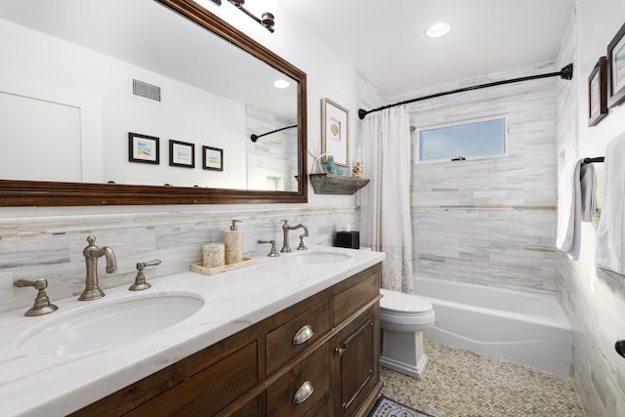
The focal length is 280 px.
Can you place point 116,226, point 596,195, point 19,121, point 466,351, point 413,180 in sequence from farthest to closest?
point 413,180 > point 466,351 > point 596,195 > point 116,226 > point 19,121

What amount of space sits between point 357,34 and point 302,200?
4.36 ft

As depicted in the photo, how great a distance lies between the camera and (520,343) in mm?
2018

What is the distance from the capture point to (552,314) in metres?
2.14

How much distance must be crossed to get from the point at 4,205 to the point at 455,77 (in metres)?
3.33

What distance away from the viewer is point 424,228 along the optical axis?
3.05 meters

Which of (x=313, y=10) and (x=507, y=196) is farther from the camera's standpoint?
(x=507, y=196)

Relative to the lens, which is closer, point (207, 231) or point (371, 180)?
point (207, 231)

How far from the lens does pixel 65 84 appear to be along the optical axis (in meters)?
0.93

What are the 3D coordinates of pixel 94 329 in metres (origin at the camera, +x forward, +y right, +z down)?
(0.85, -0.67, 0.37)

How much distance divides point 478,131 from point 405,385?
242 centimetres

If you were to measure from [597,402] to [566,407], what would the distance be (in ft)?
1.13

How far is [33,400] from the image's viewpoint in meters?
0.44

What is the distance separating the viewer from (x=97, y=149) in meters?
1.00

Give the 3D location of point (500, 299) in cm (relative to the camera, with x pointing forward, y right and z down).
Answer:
(260, 176, 85)

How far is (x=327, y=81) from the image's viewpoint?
224 cm

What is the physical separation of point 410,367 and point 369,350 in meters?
0.59

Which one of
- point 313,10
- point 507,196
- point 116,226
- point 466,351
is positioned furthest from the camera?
point 507,196

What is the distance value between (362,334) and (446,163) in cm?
216

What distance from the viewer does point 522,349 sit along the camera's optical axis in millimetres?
2010

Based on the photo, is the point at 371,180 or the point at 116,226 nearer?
the point at 116,226

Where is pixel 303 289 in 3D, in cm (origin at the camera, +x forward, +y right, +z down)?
(102, -3, 30)

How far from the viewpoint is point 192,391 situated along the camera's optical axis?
667mm
